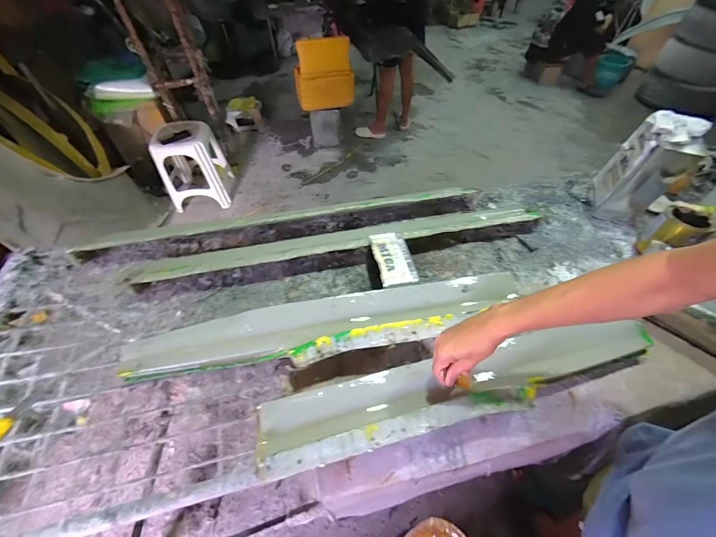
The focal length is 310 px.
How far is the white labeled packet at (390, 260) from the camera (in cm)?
67.4
